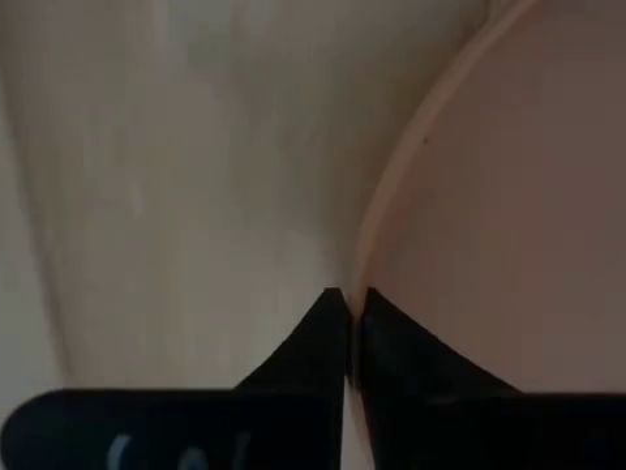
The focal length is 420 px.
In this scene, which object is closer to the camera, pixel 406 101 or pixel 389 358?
pixel 389 358

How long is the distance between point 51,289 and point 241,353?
6.7 cm

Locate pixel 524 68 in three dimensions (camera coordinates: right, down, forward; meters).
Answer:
(0.058, -0.045, 0.114)

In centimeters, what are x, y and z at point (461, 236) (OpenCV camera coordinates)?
(4.3, 0.1, 12.3)

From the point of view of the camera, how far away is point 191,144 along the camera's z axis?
0.125 meters

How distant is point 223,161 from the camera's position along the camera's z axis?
5.00 inches

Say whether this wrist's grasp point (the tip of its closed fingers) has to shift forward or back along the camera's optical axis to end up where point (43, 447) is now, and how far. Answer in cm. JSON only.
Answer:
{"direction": "back", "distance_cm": 7.4}

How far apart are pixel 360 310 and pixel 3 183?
0.113 meters

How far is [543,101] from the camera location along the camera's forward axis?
4.60 inches

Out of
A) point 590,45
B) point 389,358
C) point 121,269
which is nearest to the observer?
point 389,358

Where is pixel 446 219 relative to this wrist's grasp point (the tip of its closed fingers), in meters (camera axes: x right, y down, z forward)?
(0.027, -0.024, 0.012)

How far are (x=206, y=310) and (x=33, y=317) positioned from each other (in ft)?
0.192

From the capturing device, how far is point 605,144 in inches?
4.83

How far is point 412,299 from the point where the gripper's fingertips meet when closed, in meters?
0.024

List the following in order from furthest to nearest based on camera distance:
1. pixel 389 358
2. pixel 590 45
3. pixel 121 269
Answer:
pixel 121 269, pixel 590 45, pixel 389 358

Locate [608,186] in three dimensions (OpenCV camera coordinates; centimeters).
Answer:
(9.0, -1.5, 12.7)

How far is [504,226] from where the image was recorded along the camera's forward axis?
12.5 cm

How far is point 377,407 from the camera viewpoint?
81 mm

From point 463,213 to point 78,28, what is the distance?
0.117 m

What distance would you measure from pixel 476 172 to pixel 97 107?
110 mm

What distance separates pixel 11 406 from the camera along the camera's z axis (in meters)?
0.154

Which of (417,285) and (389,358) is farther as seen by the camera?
(417,285)

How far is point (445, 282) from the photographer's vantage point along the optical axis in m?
0.125

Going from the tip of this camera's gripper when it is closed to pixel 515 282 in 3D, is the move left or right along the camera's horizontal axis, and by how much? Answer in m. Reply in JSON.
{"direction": "right", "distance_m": 0.052}

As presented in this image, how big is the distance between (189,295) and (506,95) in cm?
11.4

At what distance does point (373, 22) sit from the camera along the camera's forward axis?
11.6cm

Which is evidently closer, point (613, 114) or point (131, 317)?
point (613, 114)
